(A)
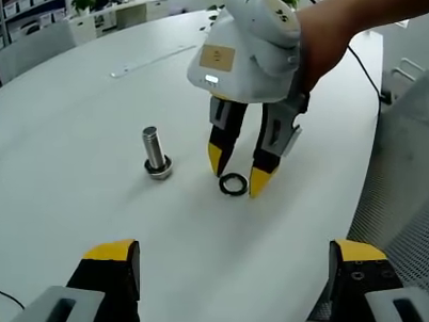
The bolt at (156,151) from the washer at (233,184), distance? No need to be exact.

around 4 inches

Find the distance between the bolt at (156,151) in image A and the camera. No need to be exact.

around 10 inches

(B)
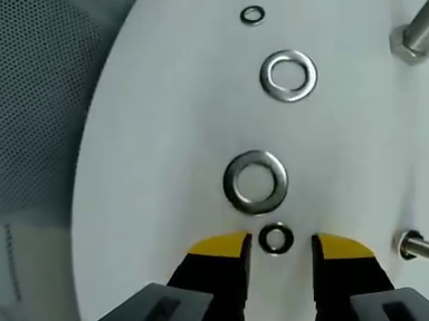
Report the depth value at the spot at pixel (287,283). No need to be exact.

around 5 inches

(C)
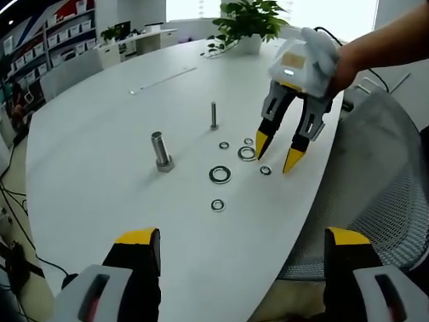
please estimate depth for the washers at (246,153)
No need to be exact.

around 13 inches

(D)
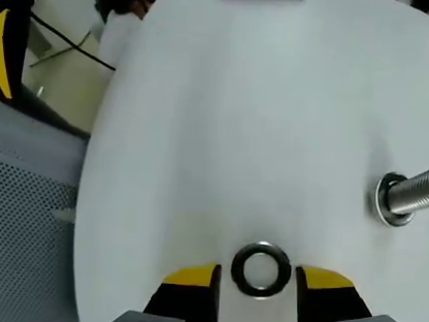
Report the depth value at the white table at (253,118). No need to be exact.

around 6 inches

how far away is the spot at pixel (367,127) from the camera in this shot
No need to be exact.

around 5 inches

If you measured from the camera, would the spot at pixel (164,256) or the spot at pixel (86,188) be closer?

the spot at pixel (164,256)

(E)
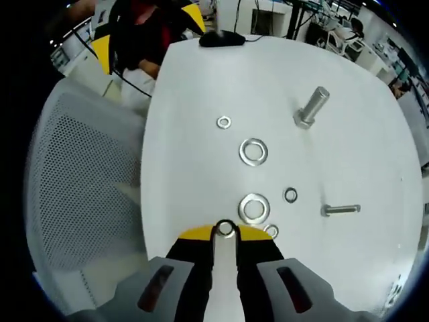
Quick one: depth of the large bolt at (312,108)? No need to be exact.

around 6 inches

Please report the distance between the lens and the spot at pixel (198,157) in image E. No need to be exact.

around 7 inches

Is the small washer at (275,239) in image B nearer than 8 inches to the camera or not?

yep

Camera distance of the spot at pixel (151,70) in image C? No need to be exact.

around 27 inches

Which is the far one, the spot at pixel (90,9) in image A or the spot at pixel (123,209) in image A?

the spot at pixel (90,9) in image A

